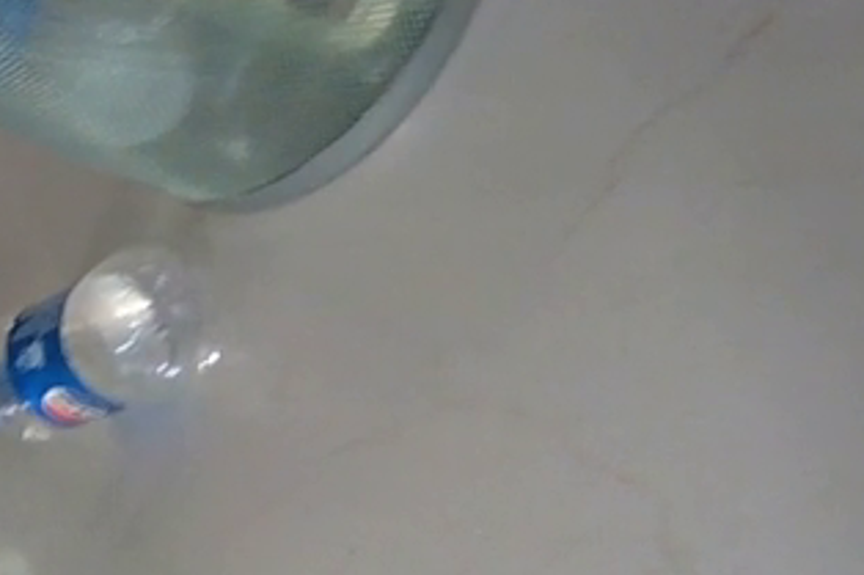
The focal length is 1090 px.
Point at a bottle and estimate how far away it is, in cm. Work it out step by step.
Pixel: (116, 342)
Endpoints: (48, 299), (118, 411)
Span in the image = sqrt((118 - 48)^2 + (411 - 299)^2) = 132 px
Physical span ≈ 5.4 cm
Depth = focal length * physical span / span in the image = 1090 * 5.4 / 132 = 44.6 cm
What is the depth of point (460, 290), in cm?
37.9
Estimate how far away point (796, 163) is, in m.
0.309
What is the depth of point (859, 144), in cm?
29.9
